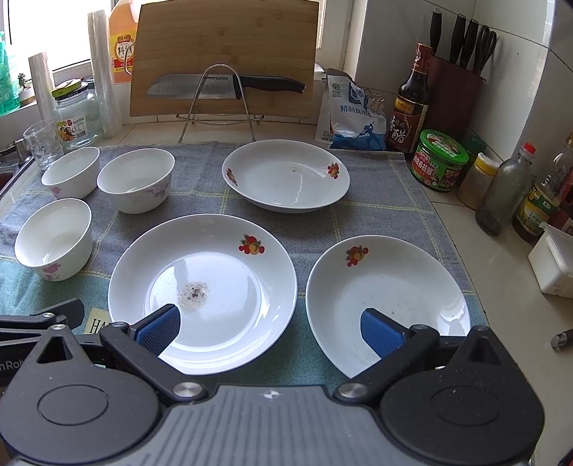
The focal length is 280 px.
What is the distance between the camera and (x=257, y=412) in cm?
4.8

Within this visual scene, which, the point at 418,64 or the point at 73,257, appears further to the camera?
the point at 418,64

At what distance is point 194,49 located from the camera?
42.4 centimetres

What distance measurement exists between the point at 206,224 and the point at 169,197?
107 mm

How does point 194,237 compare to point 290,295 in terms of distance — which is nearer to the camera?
point 290,295

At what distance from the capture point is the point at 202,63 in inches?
17.15

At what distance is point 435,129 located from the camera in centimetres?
48.9

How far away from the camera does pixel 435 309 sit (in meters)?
0.27

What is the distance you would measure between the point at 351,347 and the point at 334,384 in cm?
4.0

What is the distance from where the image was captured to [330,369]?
0.23 m

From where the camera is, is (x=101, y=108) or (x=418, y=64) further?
(x=101, y=108)

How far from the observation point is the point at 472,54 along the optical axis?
0.40m

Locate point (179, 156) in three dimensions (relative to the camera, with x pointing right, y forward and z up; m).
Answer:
(-0.184, 0.449, 0.134)

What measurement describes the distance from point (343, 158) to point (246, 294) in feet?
1.09

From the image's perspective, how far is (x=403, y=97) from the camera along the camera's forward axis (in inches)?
17.99

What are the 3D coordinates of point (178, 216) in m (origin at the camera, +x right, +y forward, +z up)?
(-0.141, 0.348, 0.022)

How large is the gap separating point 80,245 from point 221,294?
6.48 inches
